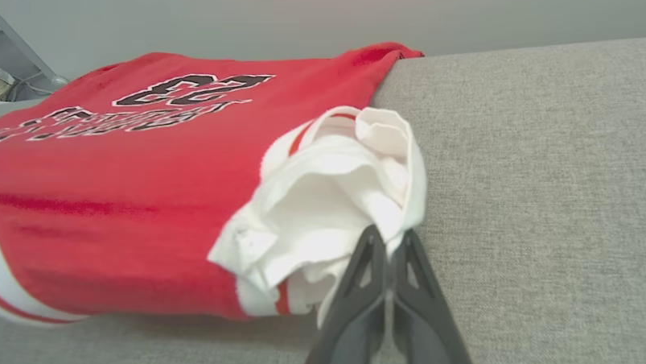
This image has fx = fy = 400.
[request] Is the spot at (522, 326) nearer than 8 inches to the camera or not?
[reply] Yes
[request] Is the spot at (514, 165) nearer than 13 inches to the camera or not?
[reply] Yes
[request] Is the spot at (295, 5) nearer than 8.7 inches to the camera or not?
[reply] No
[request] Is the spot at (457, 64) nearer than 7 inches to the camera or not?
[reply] No
